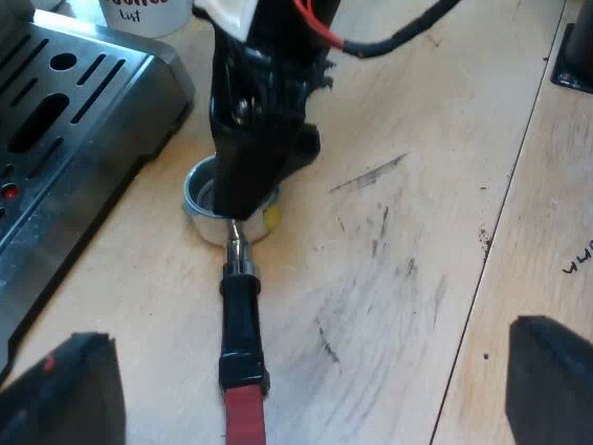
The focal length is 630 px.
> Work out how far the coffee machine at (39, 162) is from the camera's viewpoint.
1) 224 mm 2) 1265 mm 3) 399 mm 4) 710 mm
3
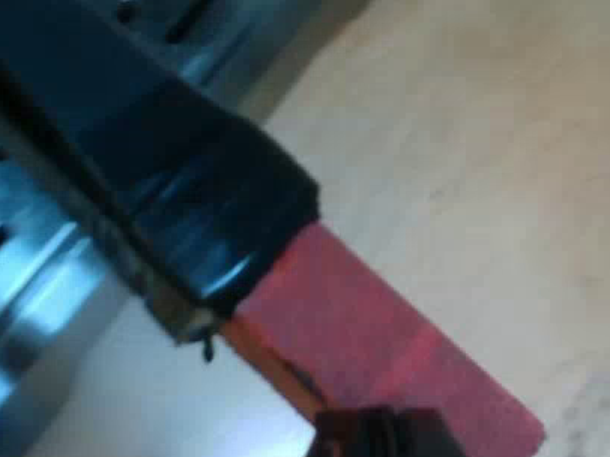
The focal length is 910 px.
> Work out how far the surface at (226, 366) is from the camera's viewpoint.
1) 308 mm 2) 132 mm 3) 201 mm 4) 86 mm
1
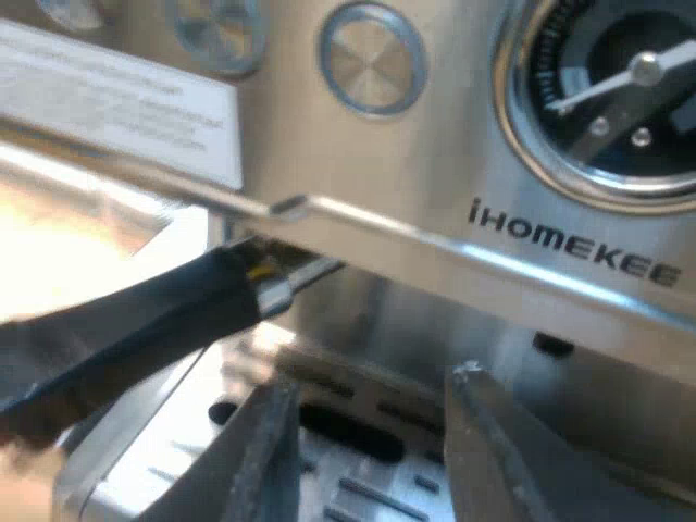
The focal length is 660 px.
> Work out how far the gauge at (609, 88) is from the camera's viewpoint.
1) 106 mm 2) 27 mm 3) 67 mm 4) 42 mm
1
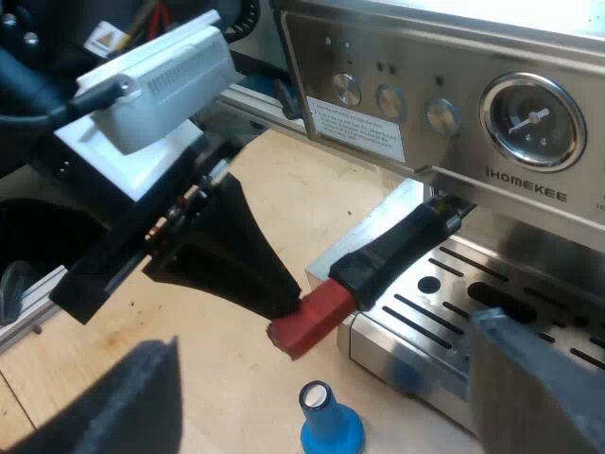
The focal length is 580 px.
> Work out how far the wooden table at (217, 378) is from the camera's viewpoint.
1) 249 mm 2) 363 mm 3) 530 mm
3
